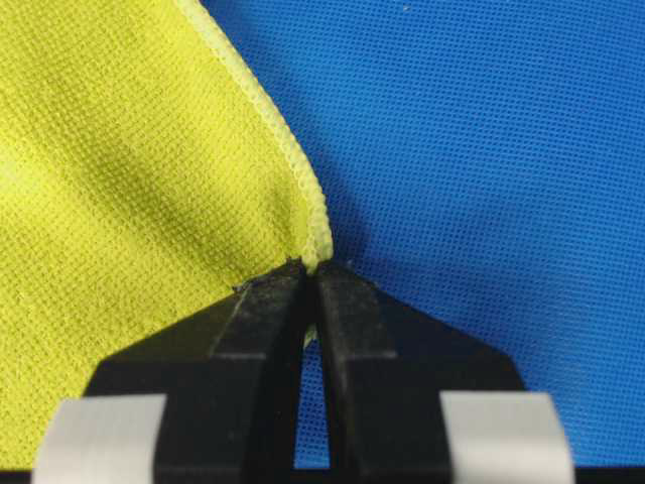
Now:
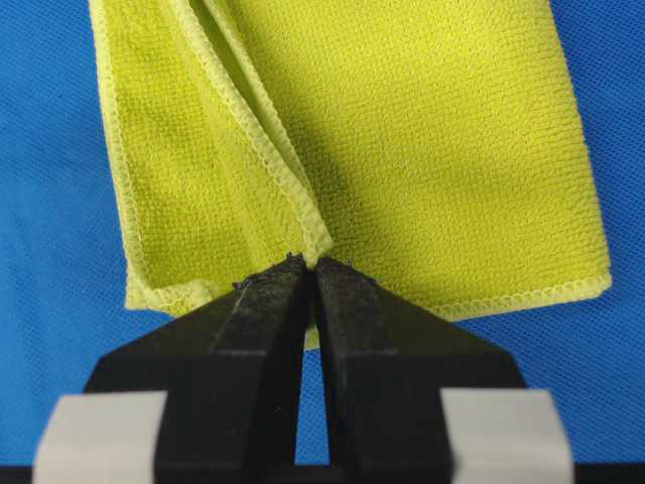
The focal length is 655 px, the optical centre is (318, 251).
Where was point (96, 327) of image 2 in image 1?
out of view
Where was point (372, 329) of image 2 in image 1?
on the gripper
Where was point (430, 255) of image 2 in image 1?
out of view
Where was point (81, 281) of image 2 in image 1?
out of view
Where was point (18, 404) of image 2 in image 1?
out of view
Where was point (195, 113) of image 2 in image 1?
out of view
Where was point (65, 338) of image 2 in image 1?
out of view
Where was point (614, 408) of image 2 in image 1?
out of view
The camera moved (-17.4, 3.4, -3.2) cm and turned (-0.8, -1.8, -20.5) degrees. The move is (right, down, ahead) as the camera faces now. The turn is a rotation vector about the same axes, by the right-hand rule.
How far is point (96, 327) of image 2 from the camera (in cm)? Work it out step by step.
Match in image 1: out of view, so can't triangulate
Depth ≈ 20.5 cm
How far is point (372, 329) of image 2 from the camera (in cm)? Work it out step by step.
Match in image 1: it moves with the camera, so can't triangulate
Depth ≈ 9.5 cm
